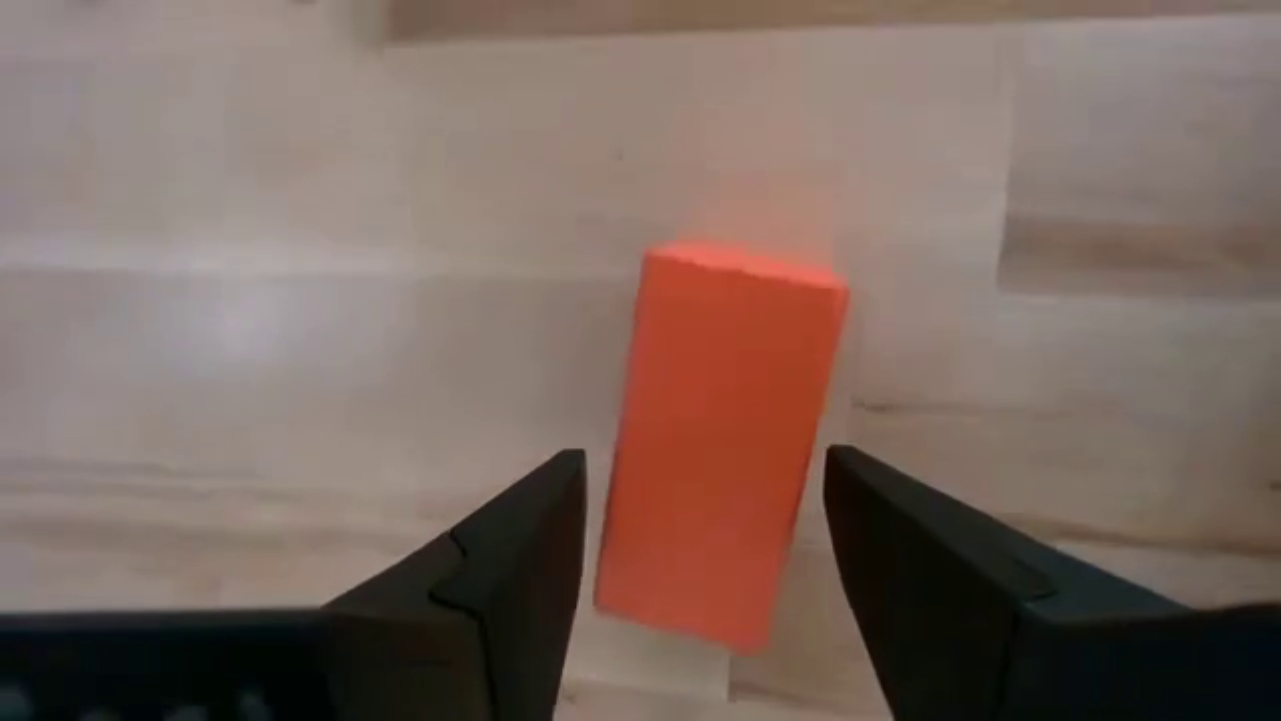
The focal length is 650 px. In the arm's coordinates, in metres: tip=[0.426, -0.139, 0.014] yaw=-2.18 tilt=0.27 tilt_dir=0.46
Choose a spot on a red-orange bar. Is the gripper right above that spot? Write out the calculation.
Red-orange bar: at (741, 313)
Going straight down, the gripper lands at: (715, 471)
Error right in the picture ≈ 0.005 m
Error up in the picture ≈ 0.028 m
Picture right, in the arm's axes = (cos(yaw), sin(yaw)) = (cos(-2.18), sin(-2.18)) = (-0.572, -0.820)
Picture up, in the arm's axes = (-sin(yaw), cos(yaw)) = (0.820, -0.572)
Move = error right · picture right + error up · picture up = 0.005 · (-0.572, -0.820) + 0.028 · (0.820, -0.572) = (0.020, -0.020) m
Goal = tip + move = (0.426, -0.139) + (0.020, -0.020) = (0.446, -0.159) m
Distance to move = √(0.020² + (-0.020)²) = 0.028 m
Lined up (within 0.02 m)? 0.028 ≥ 0.02, so no
